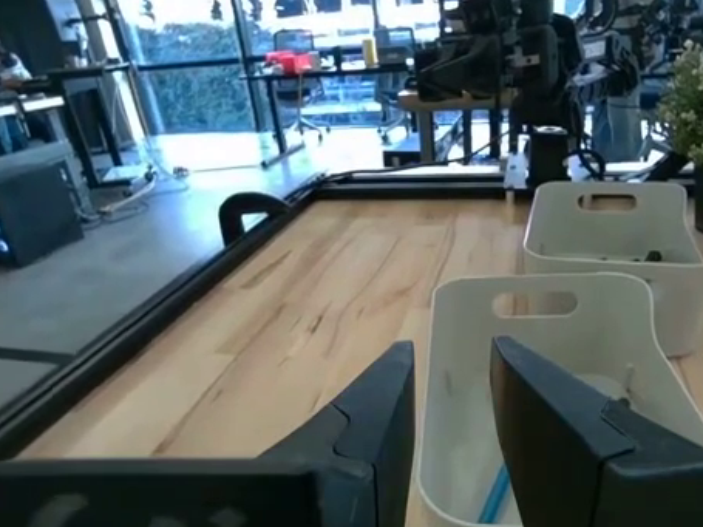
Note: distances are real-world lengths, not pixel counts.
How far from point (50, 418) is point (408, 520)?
0.920 ft

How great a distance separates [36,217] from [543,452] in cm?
377.9

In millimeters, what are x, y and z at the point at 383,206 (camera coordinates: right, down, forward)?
(52, -88, 774)

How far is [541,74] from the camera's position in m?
0.518

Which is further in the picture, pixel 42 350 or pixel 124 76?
pixel 124 76

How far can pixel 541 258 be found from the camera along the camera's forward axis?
1.149ft

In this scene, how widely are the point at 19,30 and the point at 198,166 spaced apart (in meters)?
1.559

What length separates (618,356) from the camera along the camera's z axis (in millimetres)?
327

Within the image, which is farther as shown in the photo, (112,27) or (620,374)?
(112,27)

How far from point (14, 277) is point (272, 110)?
2.451 metres

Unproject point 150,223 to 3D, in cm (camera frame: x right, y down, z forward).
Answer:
(-141.5, -28.3, 372.0)

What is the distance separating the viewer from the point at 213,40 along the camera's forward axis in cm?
442.9

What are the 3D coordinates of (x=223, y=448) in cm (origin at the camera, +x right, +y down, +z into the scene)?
(-8.5, 12.4, 34.2)

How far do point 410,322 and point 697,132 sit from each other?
1.183 feet

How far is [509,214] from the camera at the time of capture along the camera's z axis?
682mm

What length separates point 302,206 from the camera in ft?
2.607

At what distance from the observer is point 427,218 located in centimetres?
70.1

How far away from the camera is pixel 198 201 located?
409.8 centimetres

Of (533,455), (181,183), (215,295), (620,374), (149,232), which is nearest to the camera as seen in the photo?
(533,455)

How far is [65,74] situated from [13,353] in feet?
7.688

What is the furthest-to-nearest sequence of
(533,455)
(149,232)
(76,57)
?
(76,57) > (149,232) > (533,455)

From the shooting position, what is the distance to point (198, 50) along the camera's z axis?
4.478 meters
